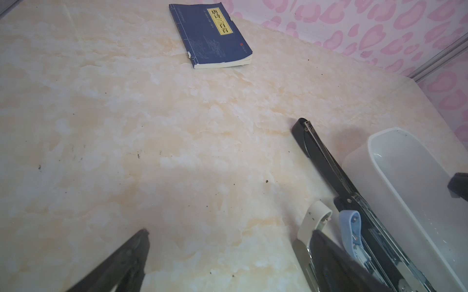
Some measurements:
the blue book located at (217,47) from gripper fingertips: 0.350 m
